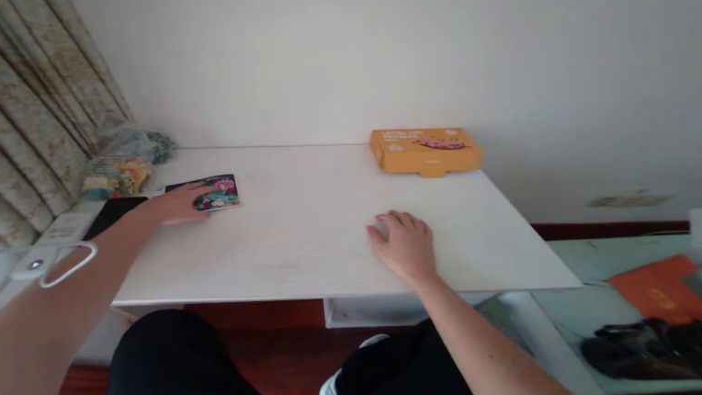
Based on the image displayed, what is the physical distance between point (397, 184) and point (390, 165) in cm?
6.0

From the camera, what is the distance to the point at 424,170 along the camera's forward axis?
69.5cm

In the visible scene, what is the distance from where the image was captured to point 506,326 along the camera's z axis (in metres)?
0.873

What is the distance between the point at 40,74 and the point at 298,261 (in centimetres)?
61.2

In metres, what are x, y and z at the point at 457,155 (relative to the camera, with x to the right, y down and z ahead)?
(0.242, -0.136, 0.702)

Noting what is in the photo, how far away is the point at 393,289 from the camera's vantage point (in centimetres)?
49.6

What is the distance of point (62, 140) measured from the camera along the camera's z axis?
43.6cm

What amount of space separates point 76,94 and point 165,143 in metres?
0.228

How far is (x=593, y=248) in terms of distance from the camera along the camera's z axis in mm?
966

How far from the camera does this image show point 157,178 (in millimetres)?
618

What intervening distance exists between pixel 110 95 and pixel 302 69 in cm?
77.4

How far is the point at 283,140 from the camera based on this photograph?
1142 millimetres

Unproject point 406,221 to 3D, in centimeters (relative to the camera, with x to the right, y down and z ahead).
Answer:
(9.5, 4.9, 56.3)

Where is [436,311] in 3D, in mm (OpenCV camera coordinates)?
(103, 183, 446)

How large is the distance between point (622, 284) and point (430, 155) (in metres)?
0.599

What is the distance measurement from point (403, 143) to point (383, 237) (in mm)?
302

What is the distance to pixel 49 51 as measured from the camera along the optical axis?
1.107 ft

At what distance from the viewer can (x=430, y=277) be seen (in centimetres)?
47.1
